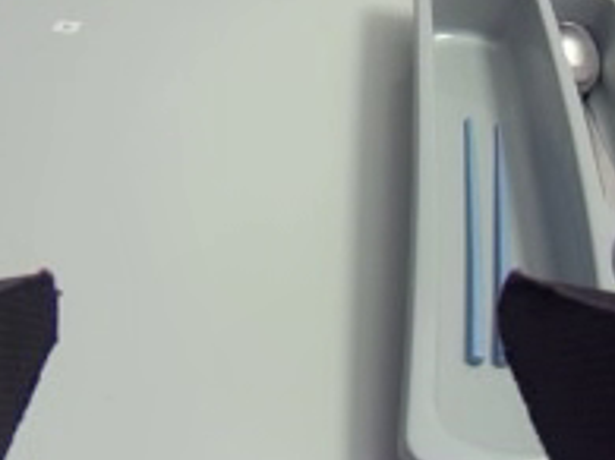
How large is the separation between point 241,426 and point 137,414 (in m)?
0.042

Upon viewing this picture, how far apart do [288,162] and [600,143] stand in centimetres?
19.7

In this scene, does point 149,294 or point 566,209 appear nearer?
point 149,294

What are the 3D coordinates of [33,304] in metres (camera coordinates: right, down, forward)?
(-0.038, 0.011, 0.095)

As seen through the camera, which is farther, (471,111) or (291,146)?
(471,111)

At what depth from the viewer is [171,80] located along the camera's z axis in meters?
0.439

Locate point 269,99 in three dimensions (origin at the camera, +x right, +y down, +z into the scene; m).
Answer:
(-0.023, -0.080, 0.435)

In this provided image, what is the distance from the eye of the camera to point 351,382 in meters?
0.305

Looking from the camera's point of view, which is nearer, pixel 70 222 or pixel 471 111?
pixel 70 222

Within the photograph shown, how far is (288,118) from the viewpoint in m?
0.423

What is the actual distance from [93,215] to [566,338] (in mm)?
306

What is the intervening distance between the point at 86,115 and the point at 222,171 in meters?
0.093

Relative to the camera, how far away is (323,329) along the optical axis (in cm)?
32.3

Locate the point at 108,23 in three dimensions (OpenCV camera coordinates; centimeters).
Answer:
(-14.1, -14.3, 47.7)

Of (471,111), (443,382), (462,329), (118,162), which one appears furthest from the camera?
(471,111)

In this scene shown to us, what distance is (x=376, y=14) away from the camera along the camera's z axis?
1.705 feet

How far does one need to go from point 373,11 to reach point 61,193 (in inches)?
11.12

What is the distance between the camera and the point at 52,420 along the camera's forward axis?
27.4 cm

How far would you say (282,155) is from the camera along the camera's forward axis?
1.312 feet

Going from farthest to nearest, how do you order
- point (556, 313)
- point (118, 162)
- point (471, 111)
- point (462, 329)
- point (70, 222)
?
point (471, 111), point (118, 162), point (70, 222), point (462, 329), point (556, 313)

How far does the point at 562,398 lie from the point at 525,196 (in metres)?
0.322

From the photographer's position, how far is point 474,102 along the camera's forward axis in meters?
0.452

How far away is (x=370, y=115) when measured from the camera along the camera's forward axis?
43.2cm
